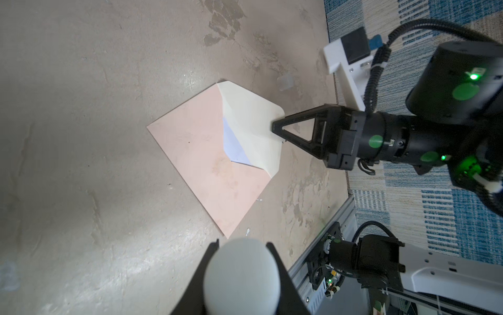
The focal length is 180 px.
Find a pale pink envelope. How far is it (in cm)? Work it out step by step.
Location: (226, 184)
Edge pixels: (181, 104), (251, 205)
Size in pixels = sqrt((251 - 181)^2 + (205 - 104)^2) = 123 px
Physical size ≈ 16.6 cm
Depth = focal length * physical size / size in pixels = 180 * 16.6 / 123 = 24.3 cm
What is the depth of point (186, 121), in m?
0.209
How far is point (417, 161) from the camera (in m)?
0.214
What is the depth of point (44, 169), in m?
0.127
